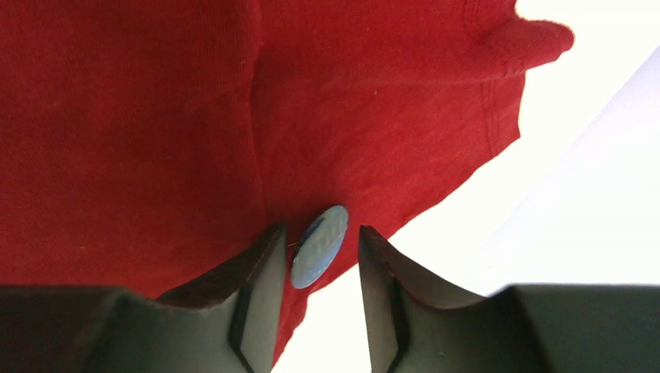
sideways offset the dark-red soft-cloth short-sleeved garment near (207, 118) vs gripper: left by 3.1 cm
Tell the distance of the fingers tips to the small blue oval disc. 0.4 cm
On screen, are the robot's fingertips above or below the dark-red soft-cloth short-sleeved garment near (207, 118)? below
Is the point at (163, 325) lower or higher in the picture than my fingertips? lower
